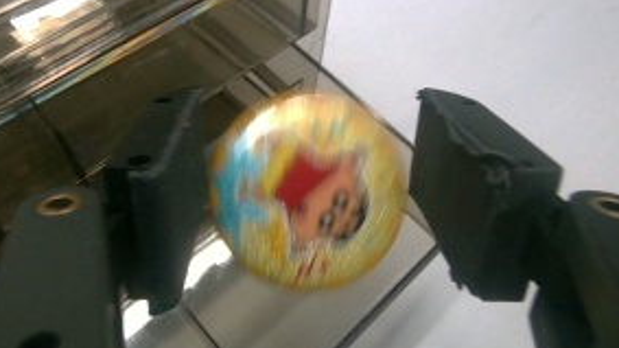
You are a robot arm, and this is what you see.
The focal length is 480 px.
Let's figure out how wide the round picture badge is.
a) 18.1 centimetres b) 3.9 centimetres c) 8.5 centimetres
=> b)
